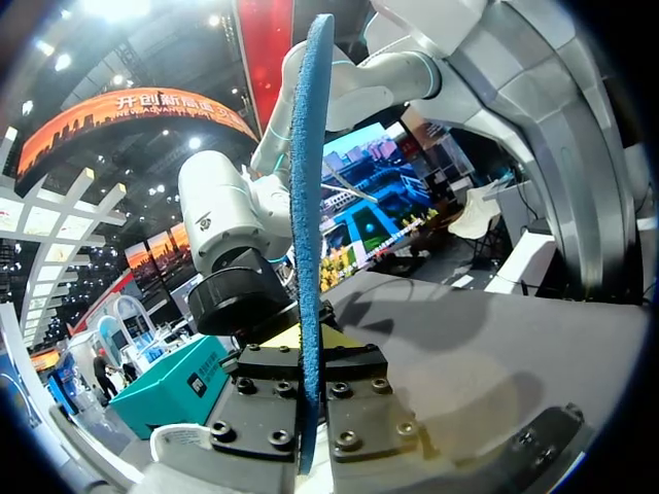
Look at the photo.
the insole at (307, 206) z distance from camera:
0.07m
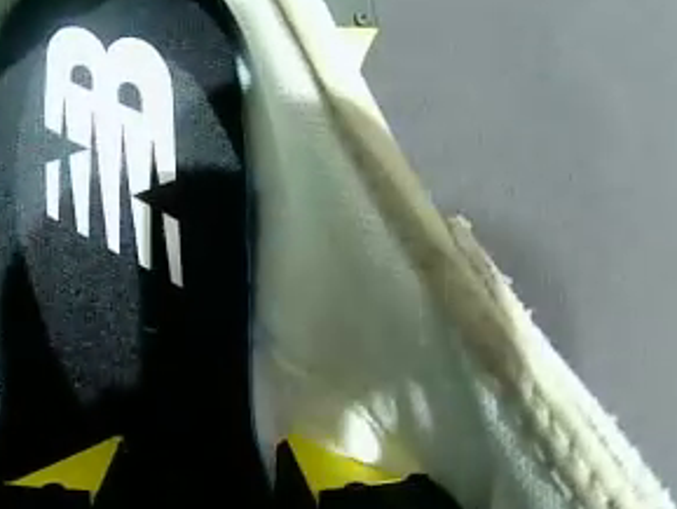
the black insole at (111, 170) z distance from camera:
0.10m
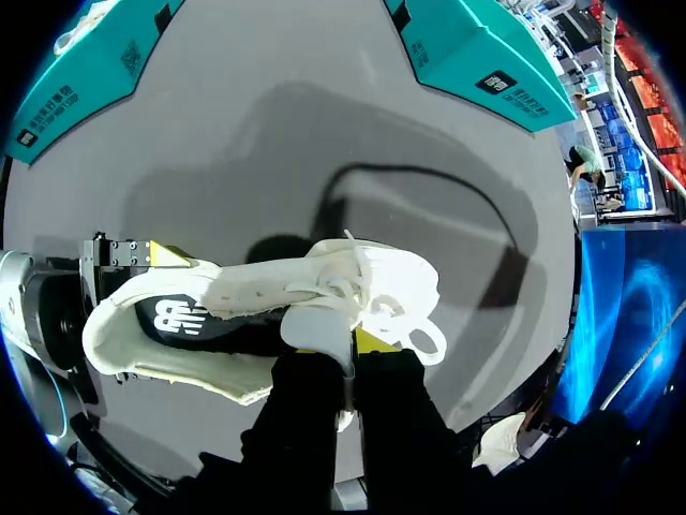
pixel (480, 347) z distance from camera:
0.29m
